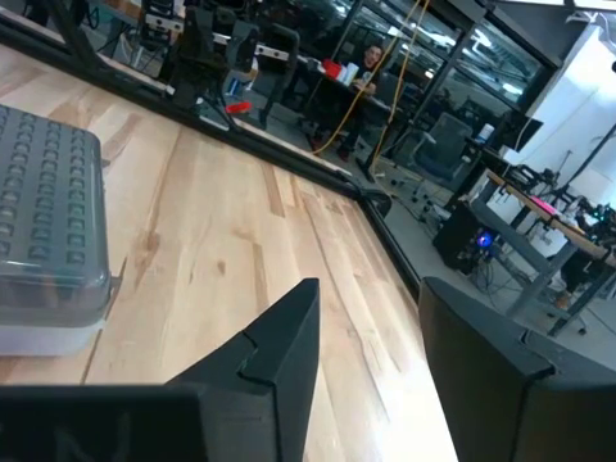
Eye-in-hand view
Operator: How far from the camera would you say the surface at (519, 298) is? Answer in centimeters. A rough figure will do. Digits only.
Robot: 311
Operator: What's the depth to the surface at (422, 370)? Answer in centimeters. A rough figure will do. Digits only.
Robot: 45
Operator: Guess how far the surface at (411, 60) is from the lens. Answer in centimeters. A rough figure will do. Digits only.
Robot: 444
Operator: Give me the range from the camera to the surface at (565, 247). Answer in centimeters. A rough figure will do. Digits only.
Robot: 289
